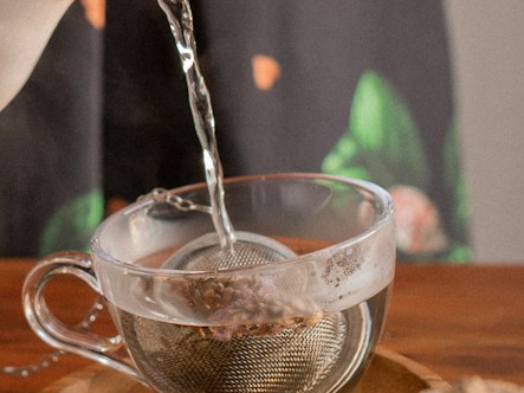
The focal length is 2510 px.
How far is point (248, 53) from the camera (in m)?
1.075
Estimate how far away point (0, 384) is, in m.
0.811
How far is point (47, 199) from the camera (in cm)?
103.9
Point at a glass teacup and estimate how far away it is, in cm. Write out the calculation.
Pixel: (244, 304)
Endpoints: (31, 326), (393, 272)
Span in pixels = √((393 - 31)² + (326 - 272)²) = 366 px
True span ≈ 10.7 cm
Depth = focal length × true span / span in pixels = 2510 × 10.7 / 366 = 73.4 cm
